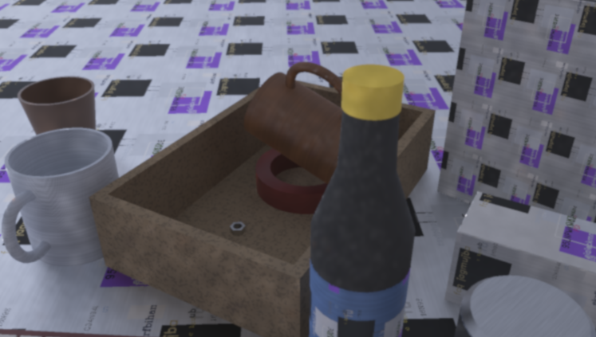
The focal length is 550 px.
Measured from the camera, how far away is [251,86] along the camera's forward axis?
2.753 feet

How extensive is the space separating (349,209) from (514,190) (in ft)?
0.997

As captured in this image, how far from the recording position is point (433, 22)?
3.647 ft

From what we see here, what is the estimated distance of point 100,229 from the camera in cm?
47.0

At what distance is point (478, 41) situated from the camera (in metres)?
0.495

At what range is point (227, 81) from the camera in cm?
85.5

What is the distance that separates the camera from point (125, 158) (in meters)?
0.657

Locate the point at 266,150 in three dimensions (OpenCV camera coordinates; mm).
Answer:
(-38, -22, 666)

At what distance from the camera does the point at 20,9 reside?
3.958ft

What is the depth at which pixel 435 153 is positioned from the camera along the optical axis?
66.4 cm

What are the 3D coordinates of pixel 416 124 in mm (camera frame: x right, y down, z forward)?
(121, -45, 565)

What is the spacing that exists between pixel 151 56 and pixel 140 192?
20.41 inches

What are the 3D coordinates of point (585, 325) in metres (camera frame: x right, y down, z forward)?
(0.143, 0.078, 0.275)

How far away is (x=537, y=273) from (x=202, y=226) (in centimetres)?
30.2

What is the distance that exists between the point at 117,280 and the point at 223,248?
0.136m

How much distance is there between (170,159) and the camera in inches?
20.49

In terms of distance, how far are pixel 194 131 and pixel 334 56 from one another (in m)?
0.454
